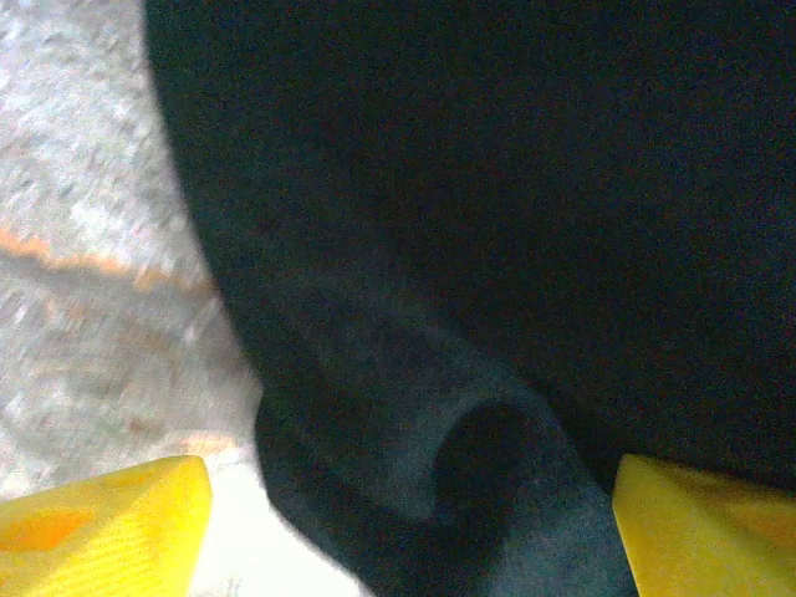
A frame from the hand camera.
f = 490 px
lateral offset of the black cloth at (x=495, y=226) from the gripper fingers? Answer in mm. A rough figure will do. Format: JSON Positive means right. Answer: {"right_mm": 17}
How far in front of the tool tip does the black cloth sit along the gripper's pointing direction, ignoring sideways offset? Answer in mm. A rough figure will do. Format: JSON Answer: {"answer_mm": 25}
